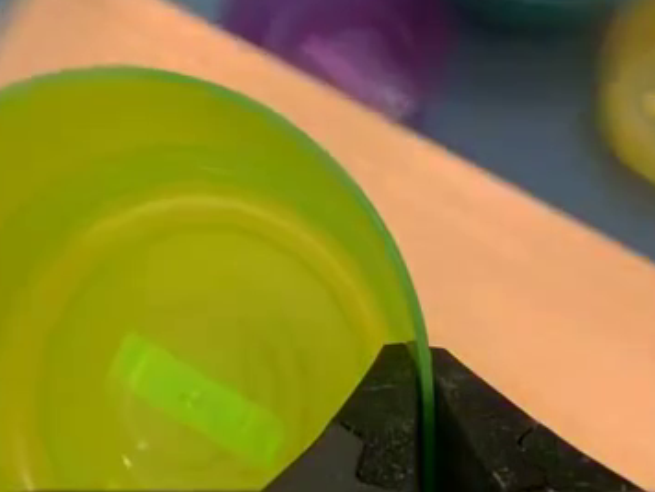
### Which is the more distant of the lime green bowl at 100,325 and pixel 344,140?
Pixel 344,140 lies farther out.

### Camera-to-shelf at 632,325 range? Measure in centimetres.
16.5 centimeters.

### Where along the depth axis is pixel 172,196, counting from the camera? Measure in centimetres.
The camera is 13.9 centimeters from pixel 172,196.

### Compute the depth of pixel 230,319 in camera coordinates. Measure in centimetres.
It's roughly 14.2 centimeters from the lens.

